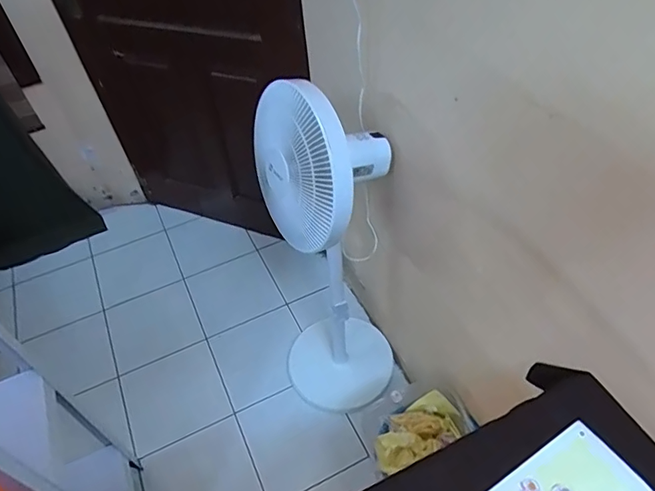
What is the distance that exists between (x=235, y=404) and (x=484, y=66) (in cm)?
123.9

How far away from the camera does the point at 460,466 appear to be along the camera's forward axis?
2.157 feet

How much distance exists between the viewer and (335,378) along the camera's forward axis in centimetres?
160.4

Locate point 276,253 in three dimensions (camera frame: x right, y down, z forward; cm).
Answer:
(-20.2, 3.0, 198.4)

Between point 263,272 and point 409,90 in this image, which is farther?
point 263,272

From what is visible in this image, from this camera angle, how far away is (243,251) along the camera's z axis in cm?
201.3

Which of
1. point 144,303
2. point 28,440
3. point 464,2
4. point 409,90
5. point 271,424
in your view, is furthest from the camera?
point 144,303

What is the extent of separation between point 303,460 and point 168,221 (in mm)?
1148

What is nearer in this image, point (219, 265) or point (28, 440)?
point (28, 440)

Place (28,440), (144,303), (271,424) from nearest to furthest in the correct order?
(28,440)
(271,424)
(144,303)

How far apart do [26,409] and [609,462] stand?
1139mm

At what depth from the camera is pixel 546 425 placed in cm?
68.2

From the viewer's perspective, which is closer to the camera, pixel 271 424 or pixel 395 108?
pixel 395 108

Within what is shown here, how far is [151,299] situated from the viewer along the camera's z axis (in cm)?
190.1

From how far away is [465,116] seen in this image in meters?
1.14

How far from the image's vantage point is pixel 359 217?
1.38 m

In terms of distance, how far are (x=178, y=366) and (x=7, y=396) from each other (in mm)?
659

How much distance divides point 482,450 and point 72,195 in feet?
6.36

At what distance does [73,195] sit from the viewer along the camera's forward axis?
2.05m

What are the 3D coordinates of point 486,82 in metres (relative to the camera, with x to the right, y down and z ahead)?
(0.339, -0.349, 1.065)

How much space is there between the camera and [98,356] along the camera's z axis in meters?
1.94

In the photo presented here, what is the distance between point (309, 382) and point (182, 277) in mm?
691

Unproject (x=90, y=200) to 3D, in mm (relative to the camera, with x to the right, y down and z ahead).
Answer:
(-1018, -193, 2146)
